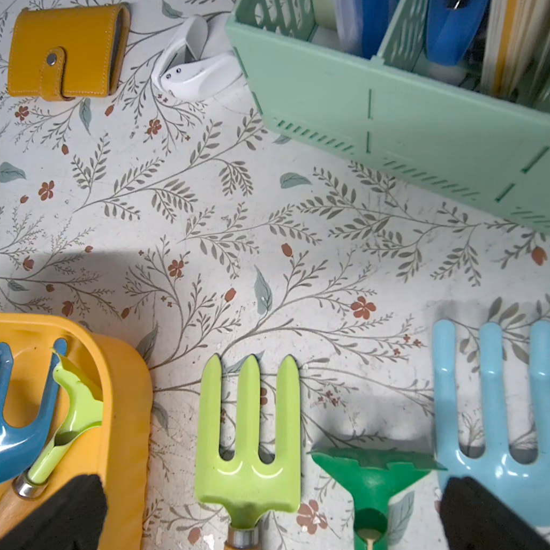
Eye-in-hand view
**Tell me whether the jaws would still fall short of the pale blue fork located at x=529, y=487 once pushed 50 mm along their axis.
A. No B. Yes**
B. Yes

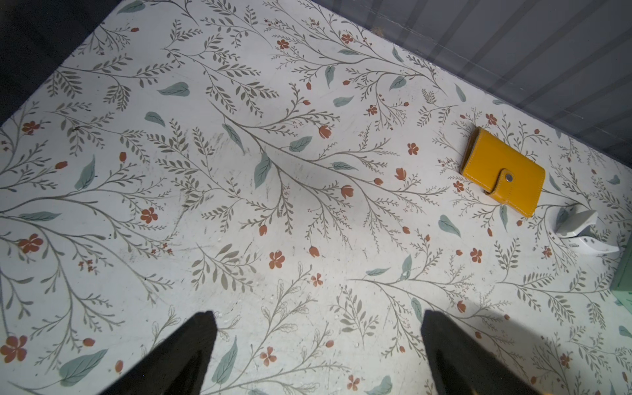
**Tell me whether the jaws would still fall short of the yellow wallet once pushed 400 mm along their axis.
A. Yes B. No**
B. No

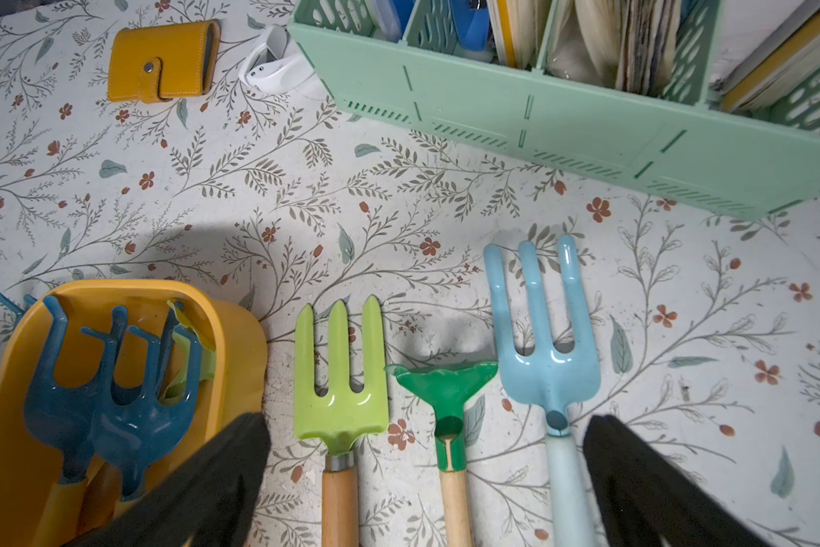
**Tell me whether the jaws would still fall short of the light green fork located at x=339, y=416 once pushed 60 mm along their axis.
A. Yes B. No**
A. Yes

